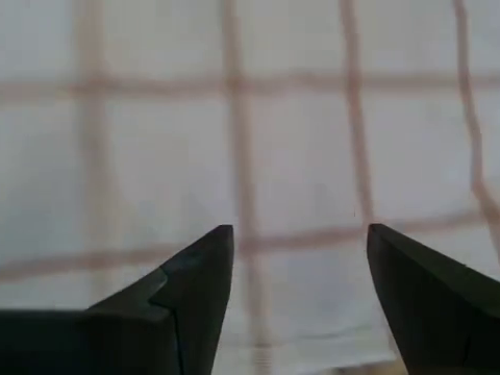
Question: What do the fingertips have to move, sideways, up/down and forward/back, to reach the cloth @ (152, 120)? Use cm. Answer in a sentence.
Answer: It's 6.3 cm left, 3.1 cm up and 5.3 cm forward.

